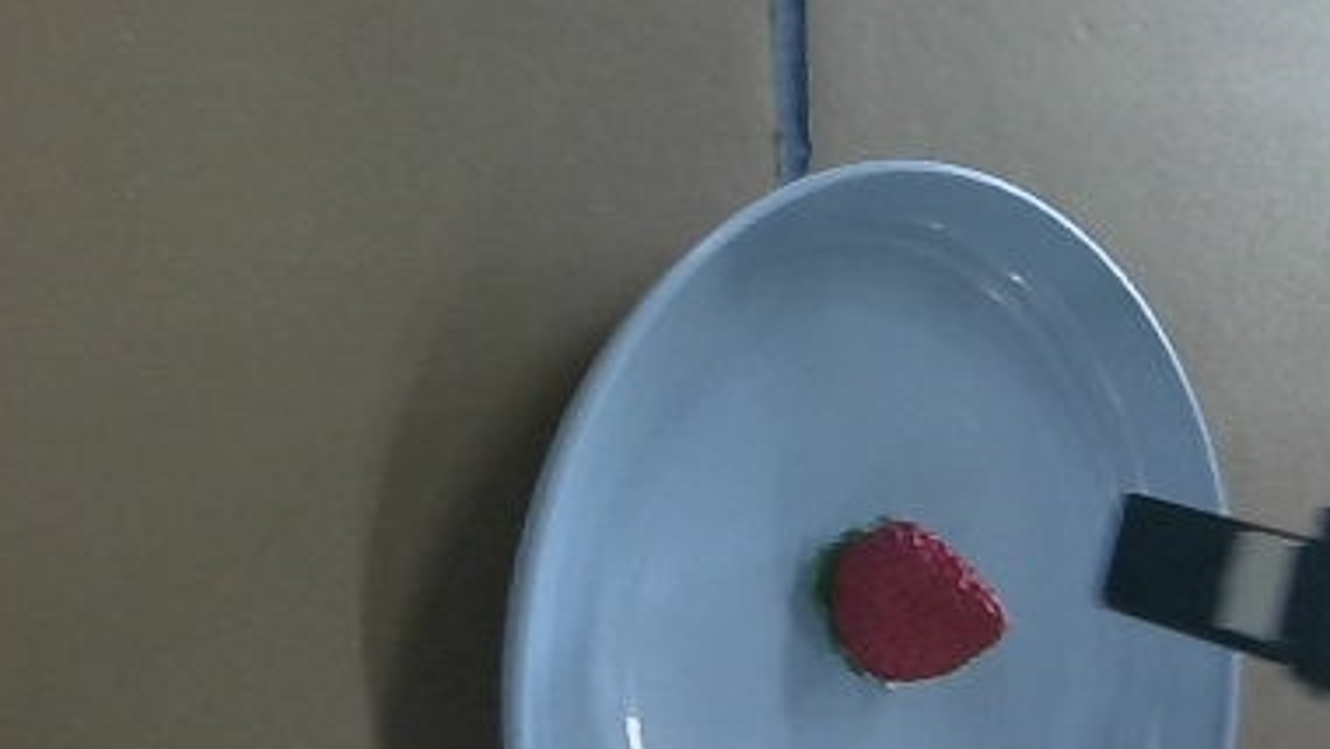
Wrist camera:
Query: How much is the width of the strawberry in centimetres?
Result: 3.1 centimetres.
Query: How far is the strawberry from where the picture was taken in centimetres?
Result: 33.6 centimetres.
